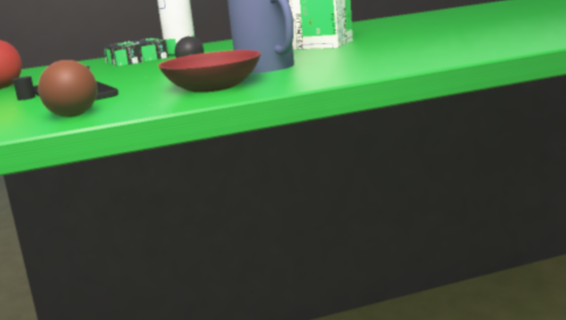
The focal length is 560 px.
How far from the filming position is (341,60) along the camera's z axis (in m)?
0.710

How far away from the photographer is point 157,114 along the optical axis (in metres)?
0.521

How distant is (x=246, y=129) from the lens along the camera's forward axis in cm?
54.2

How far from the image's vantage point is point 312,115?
1.841 ft

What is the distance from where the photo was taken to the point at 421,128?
1635 millimetres

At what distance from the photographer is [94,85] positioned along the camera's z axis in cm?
53.4

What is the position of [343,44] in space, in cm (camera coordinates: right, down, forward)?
(8.9, -17.2, 84.1)

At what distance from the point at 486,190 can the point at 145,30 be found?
1.121 meters

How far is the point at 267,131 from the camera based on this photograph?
148.1 cm

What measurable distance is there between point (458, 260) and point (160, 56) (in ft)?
4.148

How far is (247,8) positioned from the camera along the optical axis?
0.660 m

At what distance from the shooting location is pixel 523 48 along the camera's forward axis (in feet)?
2.185

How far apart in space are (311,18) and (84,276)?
37.93 inches

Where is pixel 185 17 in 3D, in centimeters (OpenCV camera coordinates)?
(-16.1, -23.6, 91.0)

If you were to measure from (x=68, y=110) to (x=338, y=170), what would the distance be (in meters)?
1.124

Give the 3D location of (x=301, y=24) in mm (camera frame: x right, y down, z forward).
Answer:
(27, -203, 834)
